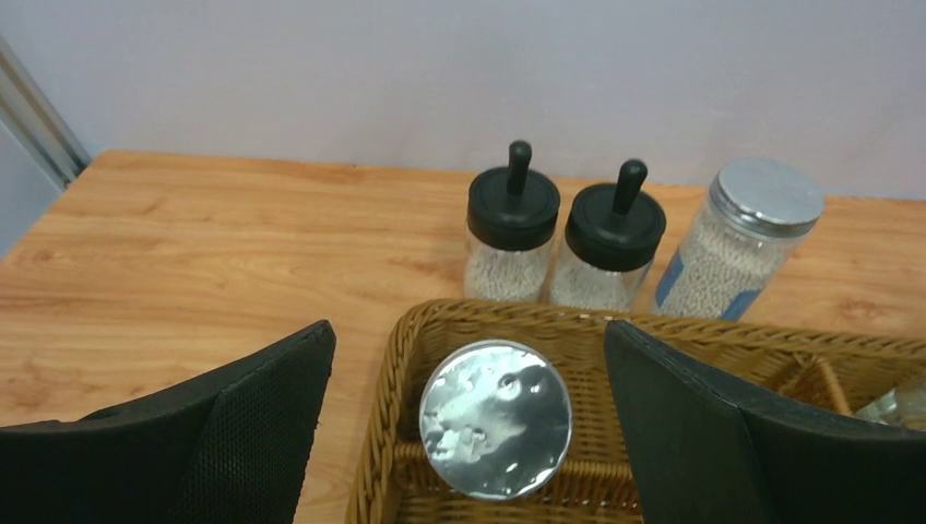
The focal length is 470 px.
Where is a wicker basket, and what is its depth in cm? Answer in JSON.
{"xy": [780, 359], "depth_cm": 31.2}
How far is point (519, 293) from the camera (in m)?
0.35
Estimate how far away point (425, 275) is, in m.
0.41
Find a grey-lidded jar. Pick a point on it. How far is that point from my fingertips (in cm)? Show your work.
Where the fingertips would meet: pixel (469, 325), depth: about 14.9 cm
Grey-lidded jar: pixel (512, 210), depth: about 30.5 cm
Ahead = object depth - fingertip depth = 30.5 - 14.9 = 15.6 cm
Right of the fingertips: about 2.7 cm
Down from the fingertips: about -5.5 cm
Distance = sqrt(ahead^2 + right^2 + down^2) = sqrt(15.6^2 + 2.7^2 + (-5.5)^2) = 16.8 cm
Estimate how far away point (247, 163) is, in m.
0.50
